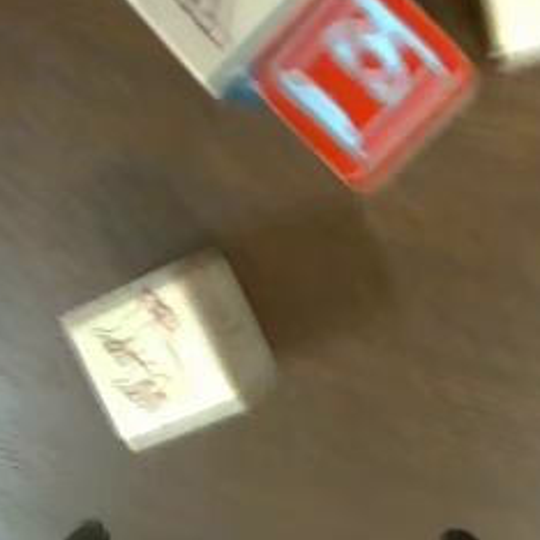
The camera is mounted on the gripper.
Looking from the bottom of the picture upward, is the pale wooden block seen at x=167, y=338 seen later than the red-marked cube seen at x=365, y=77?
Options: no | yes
no
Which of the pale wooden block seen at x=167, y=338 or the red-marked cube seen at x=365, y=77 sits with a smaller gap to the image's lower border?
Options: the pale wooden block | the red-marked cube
the pale wooden block
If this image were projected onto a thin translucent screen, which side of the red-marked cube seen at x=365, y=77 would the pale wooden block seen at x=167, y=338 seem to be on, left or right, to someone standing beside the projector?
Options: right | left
left
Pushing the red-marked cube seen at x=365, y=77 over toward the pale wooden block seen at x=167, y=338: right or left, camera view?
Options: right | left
left
